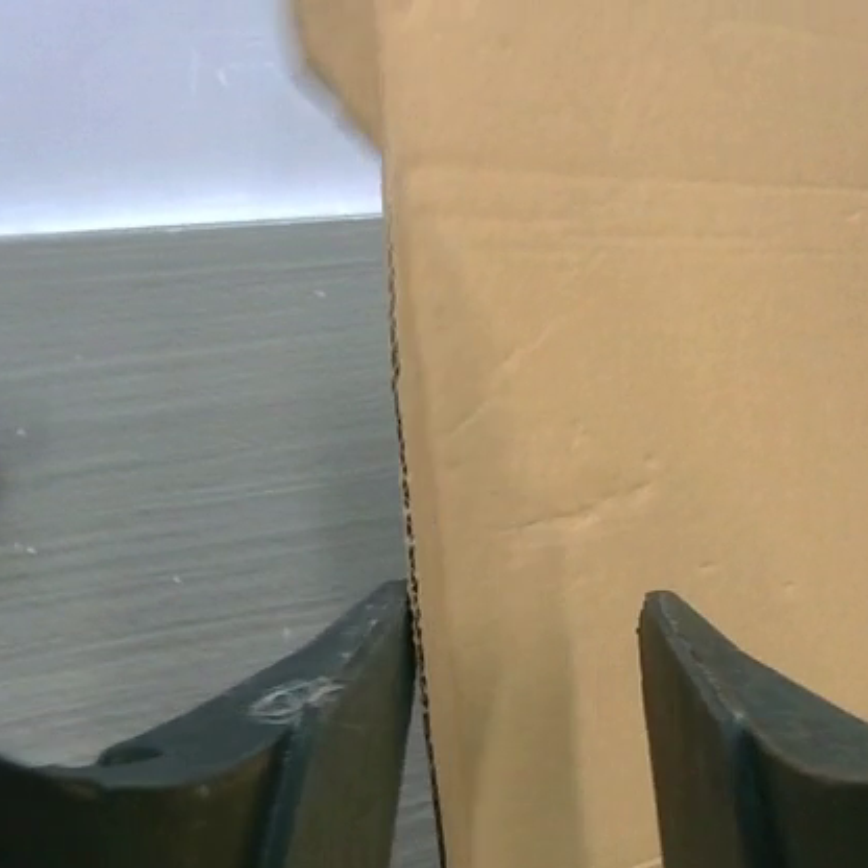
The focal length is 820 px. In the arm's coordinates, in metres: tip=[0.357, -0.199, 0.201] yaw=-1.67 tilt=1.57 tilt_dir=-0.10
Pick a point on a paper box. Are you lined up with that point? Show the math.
Paper box: pixel (770, 334)
Where the gripper would land if lowered vertically: (495, 727)
Gap right in the image: about 0.070 m
Gap up in the image: about 0.101 m
Image right, in the arm's axes = (cos(yaw), sin(yaw)) = (cos(-1.67), sin(-1.67)) = (-0.099, -0.995)
Image up, in the arm's axes = (-sin(yaw), cos(yaw)) = (0.995, -0.099)
Move = gap right * image right + gap up * image up = 0.070 * (-0.099, -0.995) + 0.101 * (0.995, -0.099) = (0.094, -0.080) m
Goal = tip + move = (0.357, -0.199) + (0.094, -0.080) = (0.451, -0.279) m
Length of the move = sqrt(0.094^2 + (-0.080)^2) = 0.123 m
Lined up (within 0.02 m)? 0.123 >= 0.02, so no
